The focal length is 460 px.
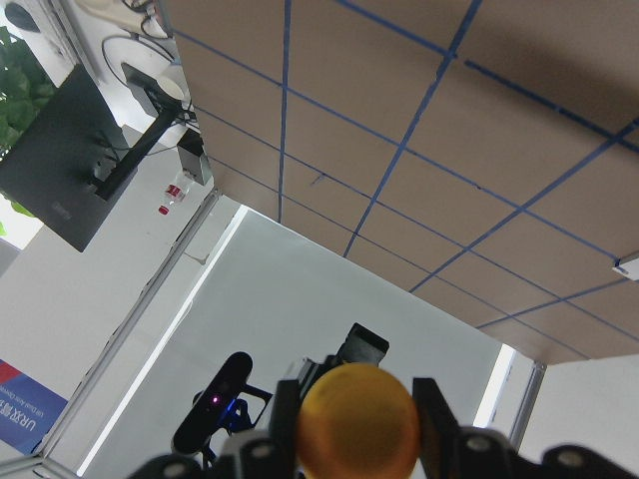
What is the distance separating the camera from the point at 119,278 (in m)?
2.525

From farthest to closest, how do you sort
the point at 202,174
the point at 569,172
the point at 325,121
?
the point at 202,174 → the point at 325,121 → the point at 569,172

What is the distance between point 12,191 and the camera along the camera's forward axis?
0.984 m

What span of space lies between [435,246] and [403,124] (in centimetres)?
43.3

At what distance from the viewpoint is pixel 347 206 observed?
1.157 m

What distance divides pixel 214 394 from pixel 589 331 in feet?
3.479

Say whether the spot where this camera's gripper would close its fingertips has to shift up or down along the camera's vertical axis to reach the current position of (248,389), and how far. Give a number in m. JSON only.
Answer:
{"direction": "down", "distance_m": 0.062}

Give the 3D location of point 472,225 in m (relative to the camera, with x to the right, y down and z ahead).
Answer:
(0.304, -0.024, 0.951)

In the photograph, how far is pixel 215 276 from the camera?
2519 mm

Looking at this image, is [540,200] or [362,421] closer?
[362,421]

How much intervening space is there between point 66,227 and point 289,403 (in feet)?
4.176

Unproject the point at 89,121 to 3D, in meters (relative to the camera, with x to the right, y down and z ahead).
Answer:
(-0.574, -0.281, 1.120)

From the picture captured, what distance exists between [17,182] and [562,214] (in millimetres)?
1088

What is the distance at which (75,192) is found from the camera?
3.898 ft

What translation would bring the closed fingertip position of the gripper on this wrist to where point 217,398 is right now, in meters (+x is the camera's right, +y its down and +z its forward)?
(-0.094, 0.065, 0.197)

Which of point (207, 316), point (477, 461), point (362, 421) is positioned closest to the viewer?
point (477, 461)

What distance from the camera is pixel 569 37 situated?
1.661ft

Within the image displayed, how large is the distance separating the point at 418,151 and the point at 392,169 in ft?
0.332

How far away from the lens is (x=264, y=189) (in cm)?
132.9

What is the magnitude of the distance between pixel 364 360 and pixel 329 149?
2.376 feet

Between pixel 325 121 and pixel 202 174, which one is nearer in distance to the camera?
pixel 325 121

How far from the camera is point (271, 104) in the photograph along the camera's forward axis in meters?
0.913

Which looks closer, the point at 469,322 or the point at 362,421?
the point at 362,421

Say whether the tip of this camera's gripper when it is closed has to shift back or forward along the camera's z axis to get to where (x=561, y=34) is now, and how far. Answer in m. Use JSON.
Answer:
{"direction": "forward", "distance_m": 0.348}

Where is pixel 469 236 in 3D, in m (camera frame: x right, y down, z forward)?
(0.312, -0.001, 0.996)

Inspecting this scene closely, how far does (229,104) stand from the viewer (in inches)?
39.08

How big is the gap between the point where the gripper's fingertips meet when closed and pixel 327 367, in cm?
10.9
